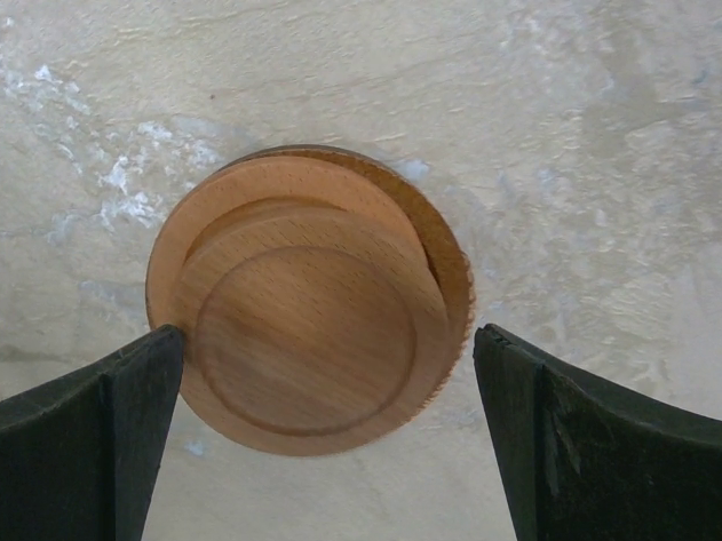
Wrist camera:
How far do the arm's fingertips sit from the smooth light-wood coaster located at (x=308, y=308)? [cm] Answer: 0.9 centimeters.
